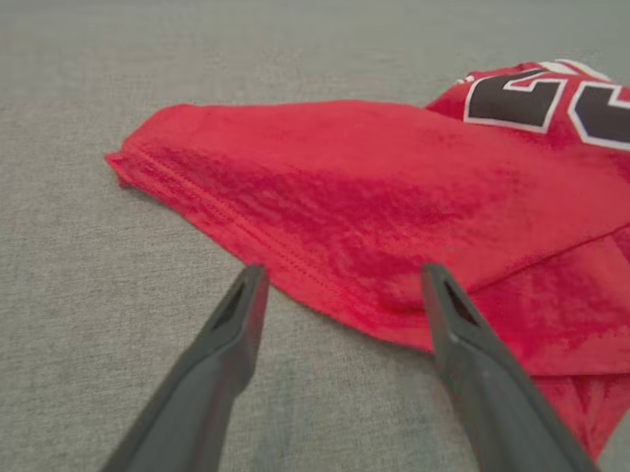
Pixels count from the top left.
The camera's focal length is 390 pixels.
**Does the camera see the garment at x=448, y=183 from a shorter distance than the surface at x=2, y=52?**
yes

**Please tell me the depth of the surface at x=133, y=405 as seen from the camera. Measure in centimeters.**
14.9 cm.

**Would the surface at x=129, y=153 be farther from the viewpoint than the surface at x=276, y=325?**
yes

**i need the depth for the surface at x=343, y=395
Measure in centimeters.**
Looks like 15.2 cm.

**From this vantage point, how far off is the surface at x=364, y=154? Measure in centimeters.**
Roughly 17.2 cm from the viewpoint.

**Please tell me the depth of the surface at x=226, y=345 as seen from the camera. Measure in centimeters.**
7.8 cm, roughly.

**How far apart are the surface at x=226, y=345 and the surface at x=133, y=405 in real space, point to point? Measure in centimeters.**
It comes to 9.5 cm.

